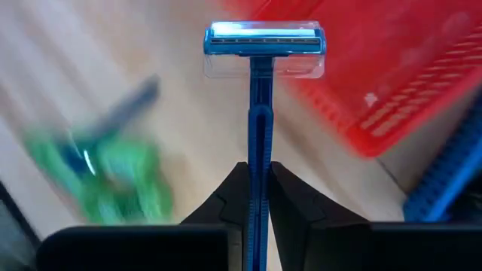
1. In the gripper's frame, what's the up/down move from the current aim to the blue razor seen at (x=260, y=113)?
Up by 0.032 metres.
2. From the jaws, how far left or right is the blue razor seen at (x=260, y=113)?
Left by 0.003 metres.
3. What's the range from the camera to the blue razor seen at (x=260, y=113)?
Roughly 0.088 metres.
